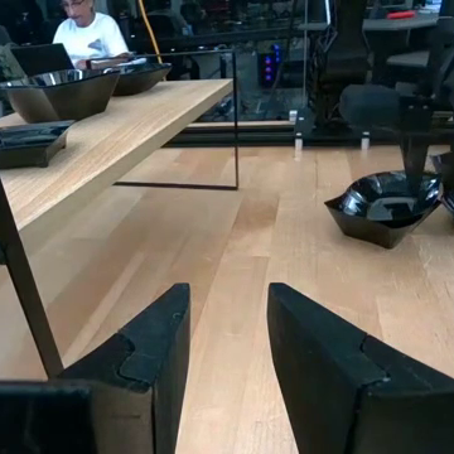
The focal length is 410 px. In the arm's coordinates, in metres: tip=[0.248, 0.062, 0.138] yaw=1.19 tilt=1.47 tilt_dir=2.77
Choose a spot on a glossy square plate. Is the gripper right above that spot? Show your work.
Glossy square plate: pixel (380, 212)
Where the gripper would land: below the image
Gap right in the image ≈ 0.167 m
Gap up in the image ≈ 0.289 m
Image right, in the arm's axes = (cos(yaw), sin(yaw)) = (cos(1.19), sin(1.19)) = (0.372, 0.928)
Image up, in the arm's axes = (-sin(yaw), cos(yaw)) = (-0.928, 0.372)
Move = gap right × image right + gap up × image up = 0.167 × (0.372, 0.928) + 0.289 × (-0.928, 0.372) = (-0.206, 0.262) m
New position = tip + move = (0.248, 0.062) + (-0.206, 0.262) = (0.042, 0.324) m
Length of the move = √((-0.206)² + 0.262²) = 0.333 m
Lined up (within 0.02 m)? 0.333 ≥ 0.02, so no
